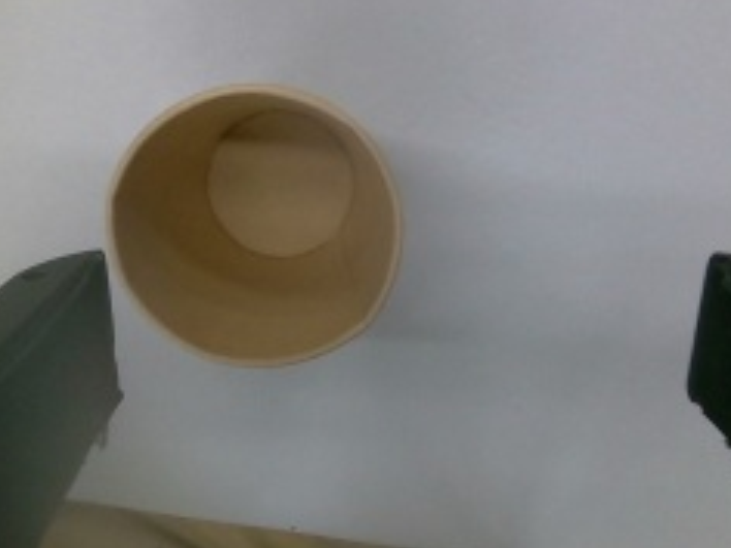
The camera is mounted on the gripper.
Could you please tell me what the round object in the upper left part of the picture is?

An empty brown cup

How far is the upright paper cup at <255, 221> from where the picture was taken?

24.2 cm

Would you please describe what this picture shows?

An empty brown paper cup, seen from above, stands on a pale surface between the dark fingers of a gripper.

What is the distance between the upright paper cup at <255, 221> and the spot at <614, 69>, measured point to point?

13.7 cm

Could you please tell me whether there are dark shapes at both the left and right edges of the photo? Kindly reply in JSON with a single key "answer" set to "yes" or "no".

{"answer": "yes"}

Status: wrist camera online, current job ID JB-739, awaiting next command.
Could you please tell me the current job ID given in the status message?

The current job ID is JB-739.

